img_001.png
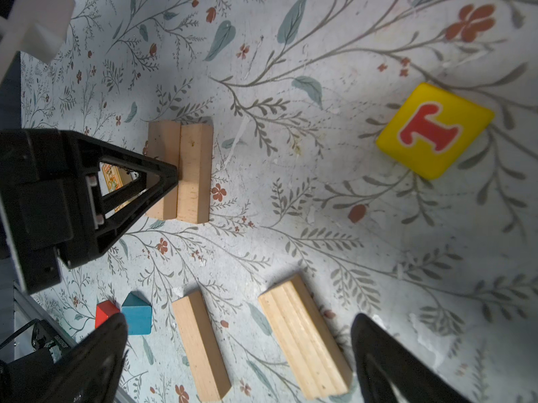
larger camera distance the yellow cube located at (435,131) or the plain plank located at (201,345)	The plain plank.
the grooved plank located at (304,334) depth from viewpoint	14 cm.
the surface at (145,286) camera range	23 cm.
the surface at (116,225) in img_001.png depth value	13 cm.
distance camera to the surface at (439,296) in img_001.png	12 cm.
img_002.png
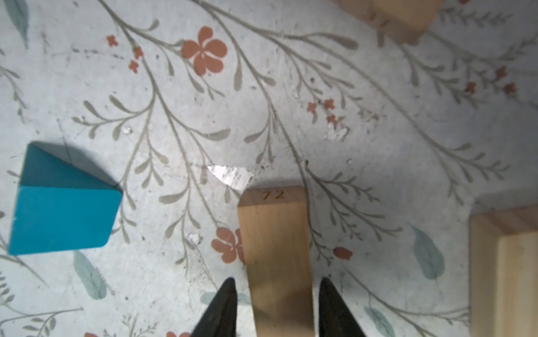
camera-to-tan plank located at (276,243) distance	8 cm.
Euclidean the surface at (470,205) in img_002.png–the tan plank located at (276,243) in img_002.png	8 cm.
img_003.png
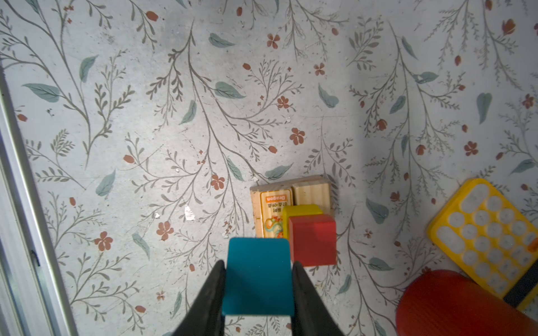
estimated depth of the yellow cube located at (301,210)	15 cm.
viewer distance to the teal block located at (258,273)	9 cm.
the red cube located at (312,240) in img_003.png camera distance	13 cm.
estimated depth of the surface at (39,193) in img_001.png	9 cm.
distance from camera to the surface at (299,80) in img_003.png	20 cm.
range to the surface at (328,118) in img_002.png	8 cm.
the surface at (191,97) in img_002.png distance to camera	9 cm.
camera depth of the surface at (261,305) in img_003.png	8 cm.
